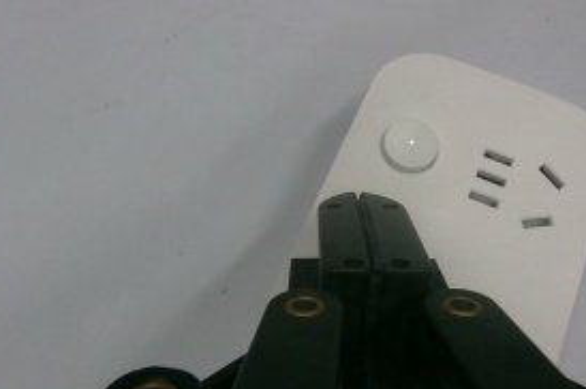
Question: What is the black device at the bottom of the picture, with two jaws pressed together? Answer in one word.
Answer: Gripper

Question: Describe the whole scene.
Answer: A black gripper with its jaws closed reaches in from the bottom of the picture, over a white power strip with a round button and slotted socket holes. The power strip lies on a plain pale grey surface with a few small dark specks.

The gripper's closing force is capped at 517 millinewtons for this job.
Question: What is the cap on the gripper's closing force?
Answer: 517 millinewtons

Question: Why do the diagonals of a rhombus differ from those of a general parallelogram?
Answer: In a rhombus the diagonals always cross at right angles, because all four sides are equal.

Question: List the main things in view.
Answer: Black gripper, white power strip, pale grey surface

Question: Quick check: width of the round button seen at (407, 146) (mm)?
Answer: 15 millimetres.

